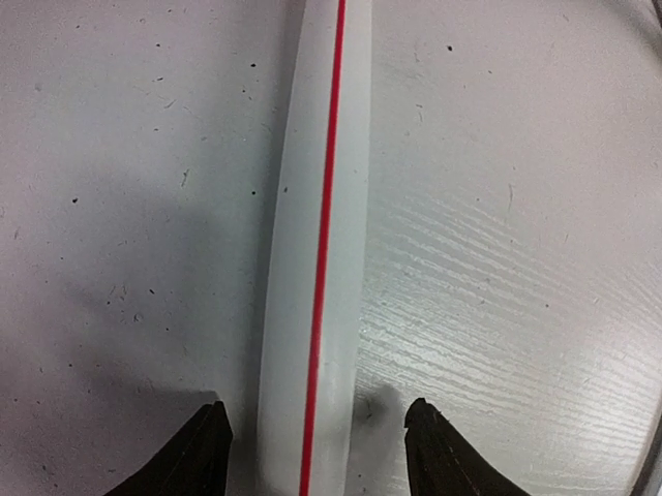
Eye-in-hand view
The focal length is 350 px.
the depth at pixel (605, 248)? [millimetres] 120 mm
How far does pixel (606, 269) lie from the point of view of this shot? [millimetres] 118 mm
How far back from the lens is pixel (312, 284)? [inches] 4.0 in
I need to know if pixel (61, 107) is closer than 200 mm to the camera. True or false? True
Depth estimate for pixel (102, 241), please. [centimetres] 10.1 cm
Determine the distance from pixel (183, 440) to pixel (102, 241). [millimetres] 70 mm
